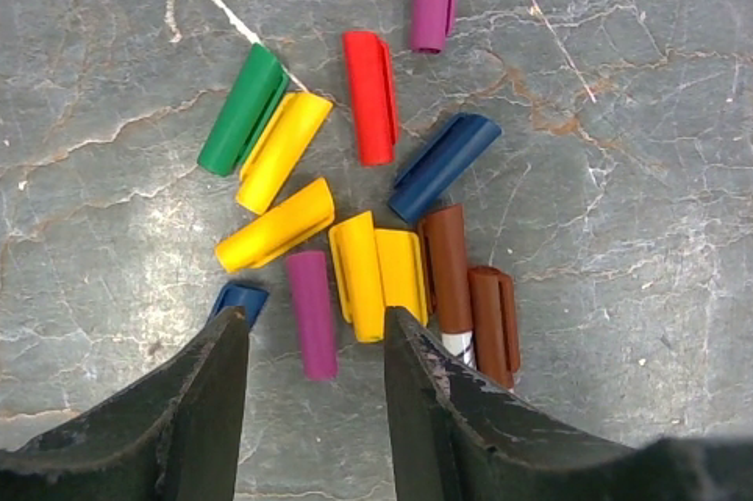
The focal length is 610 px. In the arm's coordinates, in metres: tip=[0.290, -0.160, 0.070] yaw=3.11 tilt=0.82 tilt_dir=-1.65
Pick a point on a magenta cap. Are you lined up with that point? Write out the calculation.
Magenta cap: pixel (311, 298)
Going straight down, the gripper lands at: (308, 295)
Offset right in the picture ≈ 0.001 m
Offset up in the picture ≈ -0.001 m
Picture right, in the arm's axes = (cos(yaw), sin(yaw)) = (cos(3.11), sin(3.11)) = (-1.000, 0.032)
Picture up, in the arm's axes = (-sin(yaw), cos(yaw)) = (-0.032, -1.000)
Move = offset right × picture right + offset up × picture up = 0.001 × (-1.000, 0.032) + (-0.001) × (-0.032, -1.000) = (-0.001, 0.001) m
Target = tip + move = (0.290, -0.160) + (-0.001, 0.001) = (0.289, -0.159) m
Distance to move = √((-0.001)² + 0.001²) = 0.001 m
Lined up (within 0.02 m)? 0.001 < 0.02, so yes
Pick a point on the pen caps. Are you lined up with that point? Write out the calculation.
Pen caps: pixel (356, 275)
Going straight down, the gripper lands at: (308, 295)
Offset right in the picture ≈ 0.016 m
Offset up in the picture ≈ 0.007 m
Picture right, in the arm's axes = (cos(yaw), sin(yaw)) = (cos(3.11), sin(3.11)) = (-1.000, 0.032)
Picture up, in the arm's axes = (-sin(yaw), cos(yaw)) = (-0.032, -1.000)
Move = offset right × picture right + offset up × picture up = 0.016 × (-1.000, 0.032) + 0.007 × (-0.032, -1.000) = (-0.016, -0.006) m
Target = tip + move = (0.290, -0.160) + (-0.016, -0.006) = (0.274, -0.166) m
Distance to move = √((-0.016)² + (-0.006)²) = 0.017 m
Lined up (within 0.02 m)? 0.017 < 0.02, so yes
